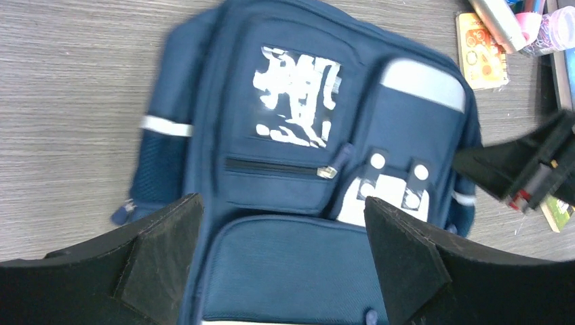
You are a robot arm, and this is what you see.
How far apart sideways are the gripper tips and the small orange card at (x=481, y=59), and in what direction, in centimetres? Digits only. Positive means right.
+28.5
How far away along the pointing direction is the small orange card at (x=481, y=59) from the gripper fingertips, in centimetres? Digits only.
30.2
